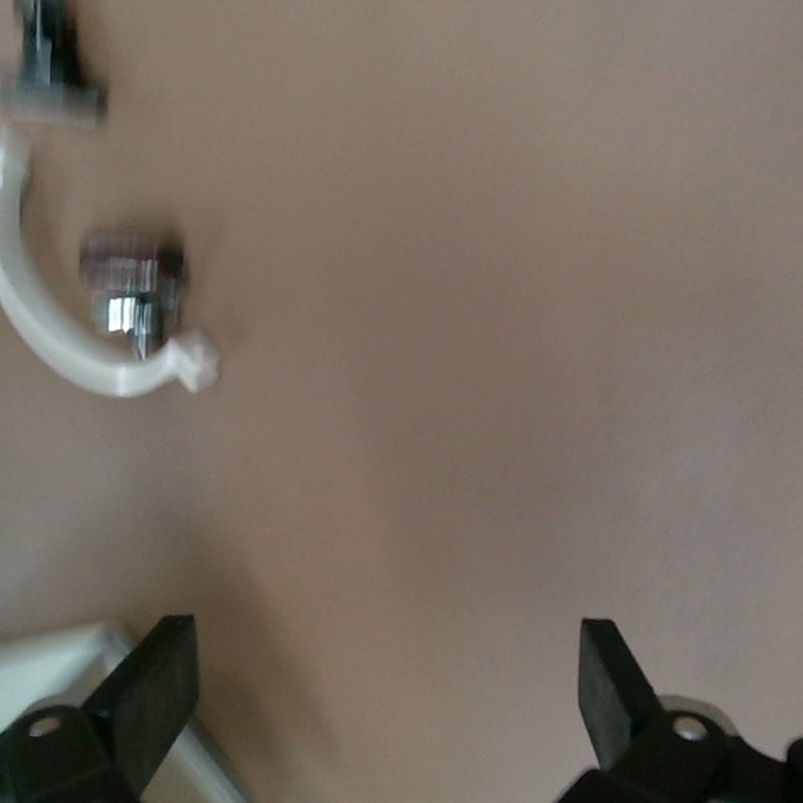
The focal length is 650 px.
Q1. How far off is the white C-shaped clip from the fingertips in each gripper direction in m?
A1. 0.247 m left, 0.083 m up and 0.293 m forward

